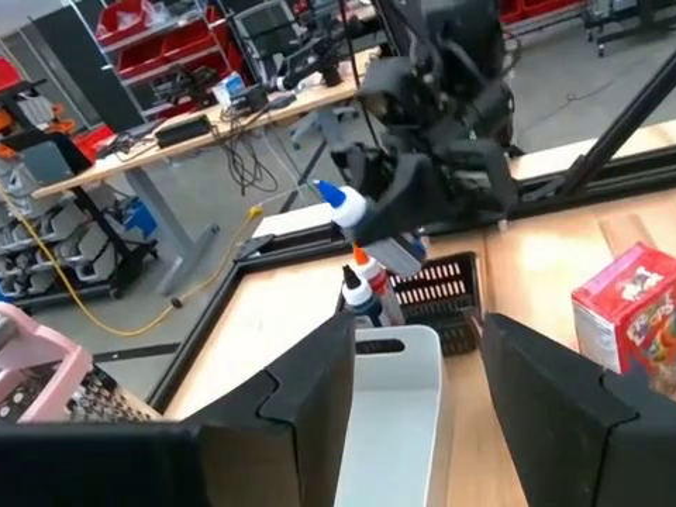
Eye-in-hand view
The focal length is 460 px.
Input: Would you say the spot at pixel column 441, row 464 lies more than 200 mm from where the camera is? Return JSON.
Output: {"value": true}
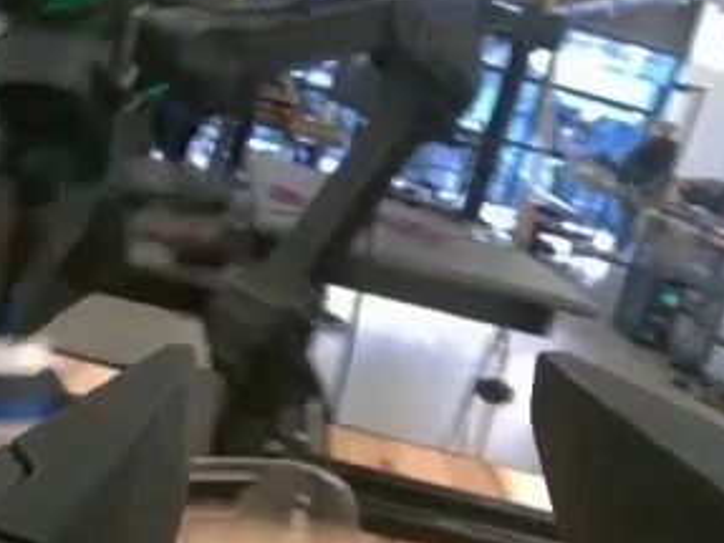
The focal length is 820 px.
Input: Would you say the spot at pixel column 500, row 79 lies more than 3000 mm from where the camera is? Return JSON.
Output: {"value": false}
